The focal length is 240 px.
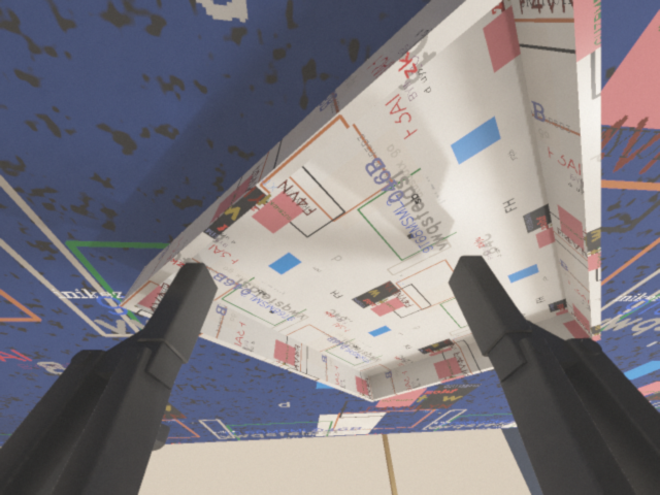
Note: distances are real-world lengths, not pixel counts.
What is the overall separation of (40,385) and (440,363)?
13.49 inches

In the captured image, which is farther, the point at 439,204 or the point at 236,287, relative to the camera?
the point at 236,287

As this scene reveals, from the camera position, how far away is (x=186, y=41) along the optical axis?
6.4cm

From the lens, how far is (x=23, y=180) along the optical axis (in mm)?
88

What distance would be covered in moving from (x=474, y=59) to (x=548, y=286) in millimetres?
139

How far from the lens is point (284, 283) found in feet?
0.425

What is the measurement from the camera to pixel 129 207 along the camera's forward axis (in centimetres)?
9.7

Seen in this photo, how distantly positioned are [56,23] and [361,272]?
128 mm

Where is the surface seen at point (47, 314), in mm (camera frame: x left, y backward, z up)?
(165, -143, -39)

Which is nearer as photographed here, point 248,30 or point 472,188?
point 248,30

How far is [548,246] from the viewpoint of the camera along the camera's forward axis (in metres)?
0.121

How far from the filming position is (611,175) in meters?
0.099

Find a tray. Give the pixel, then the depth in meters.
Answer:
(415, 203), 0.099 meters

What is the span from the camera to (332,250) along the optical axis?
0.115 meters

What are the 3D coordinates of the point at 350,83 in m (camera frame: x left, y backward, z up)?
(-0.005, -0.067, 0.045)

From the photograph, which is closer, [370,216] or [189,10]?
[189,10]

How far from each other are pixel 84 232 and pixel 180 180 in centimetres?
5.5

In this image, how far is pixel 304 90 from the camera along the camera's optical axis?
0.240ft
